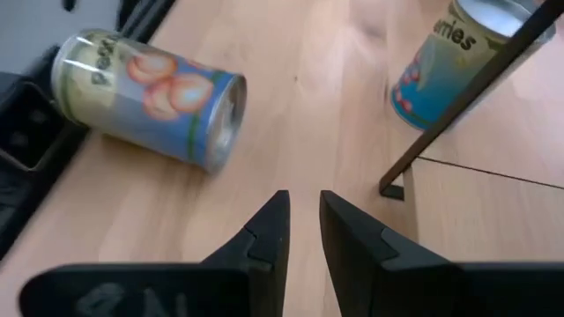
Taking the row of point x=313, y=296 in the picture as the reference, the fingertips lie above it.
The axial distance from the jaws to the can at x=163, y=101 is 3 in.
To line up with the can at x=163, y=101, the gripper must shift left.
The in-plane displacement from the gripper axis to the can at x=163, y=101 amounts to 3 in to the left and 1 in up.
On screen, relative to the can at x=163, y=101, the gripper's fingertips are lower.
